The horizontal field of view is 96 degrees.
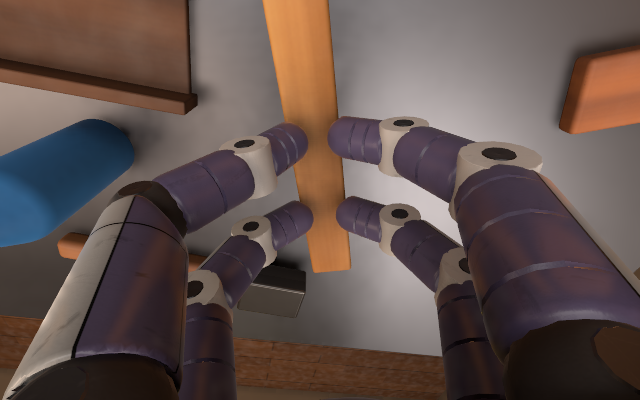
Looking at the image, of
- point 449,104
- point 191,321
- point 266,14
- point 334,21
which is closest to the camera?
point 191,321

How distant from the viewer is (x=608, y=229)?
1.234 ft

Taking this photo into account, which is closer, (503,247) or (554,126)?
(503,247)

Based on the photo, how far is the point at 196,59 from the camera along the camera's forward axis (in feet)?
0.85

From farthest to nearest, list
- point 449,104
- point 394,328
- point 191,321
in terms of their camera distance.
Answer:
point 394,328 > point 449,104 > point 191,321

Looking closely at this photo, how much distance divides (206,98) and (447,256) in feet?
0.83

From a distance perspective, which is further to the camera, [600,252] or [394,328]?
[394,328]

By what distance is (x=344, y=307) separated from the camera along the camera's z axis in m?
0.45

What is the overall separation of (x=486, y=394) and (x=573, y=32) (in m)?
0.32

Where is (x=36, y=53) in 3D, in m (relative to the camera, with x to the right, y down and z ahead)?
(-0.243, -0.126, 0.248)

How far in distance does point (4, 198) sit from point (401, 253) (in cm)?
25.3

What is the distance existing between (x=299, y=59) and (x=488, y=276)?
14.7 cm

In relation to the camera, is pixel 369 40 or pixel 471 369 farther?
pixel 369 40

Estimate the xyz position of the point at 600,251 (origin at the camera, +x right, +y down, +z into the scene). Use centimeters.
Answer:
(6.3, 1.2, 6.5)

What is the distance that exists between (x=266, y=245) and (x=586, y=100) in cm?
31.4

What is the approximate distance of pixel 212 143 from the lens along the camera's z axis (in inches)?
11.92

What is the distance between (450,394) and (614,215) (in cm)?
41.7

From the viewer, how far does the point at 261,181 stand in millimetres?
148

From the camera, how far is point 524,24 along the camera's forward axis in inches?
9.90

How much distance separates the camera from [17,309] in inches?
17.11

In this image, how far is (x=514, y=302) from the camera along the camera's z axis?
0.203 ft

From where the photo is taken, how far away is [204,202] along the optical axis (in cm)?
12.3

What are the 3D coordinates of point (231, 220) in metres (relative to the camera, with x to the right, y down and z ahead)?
(-0.109, 0.025, 0.356)
